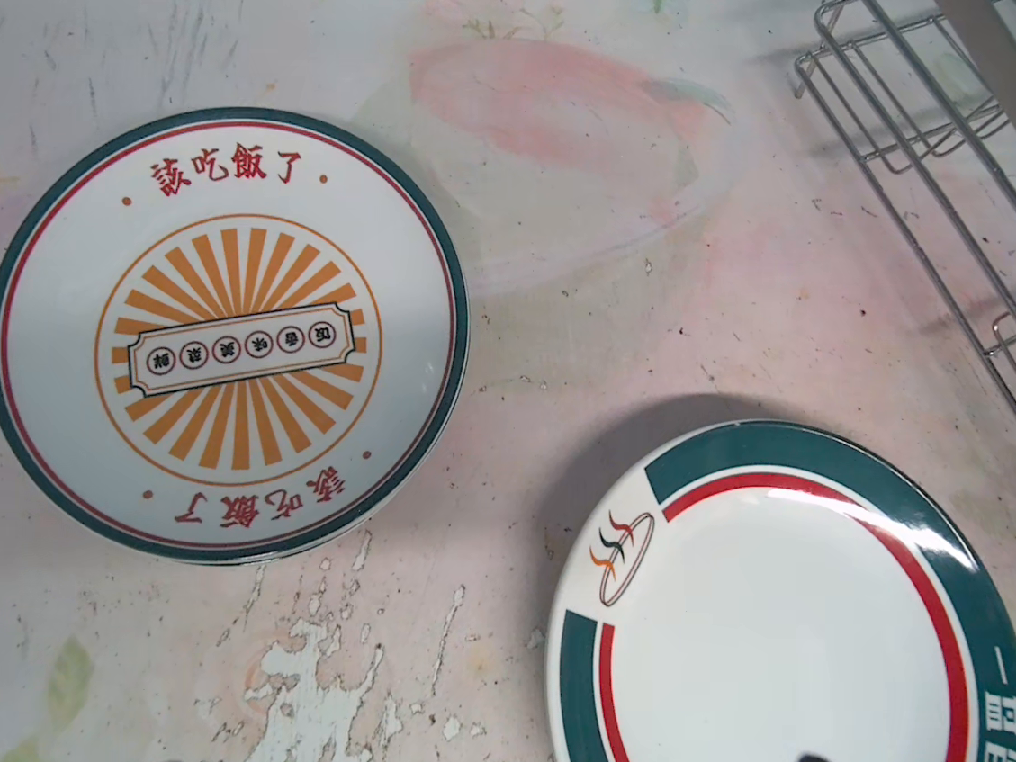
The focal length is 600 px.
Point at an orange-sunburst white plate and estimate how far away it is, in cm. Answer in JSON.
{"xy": [229, 309], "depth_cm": 25.2}
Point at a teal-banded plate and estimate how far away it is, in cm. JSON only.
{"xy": [781, 614], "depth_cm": 27.1}
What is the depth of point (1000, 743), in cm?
24.6
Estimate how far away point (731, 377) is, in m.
0.30
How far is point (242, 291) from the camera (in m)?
0.26
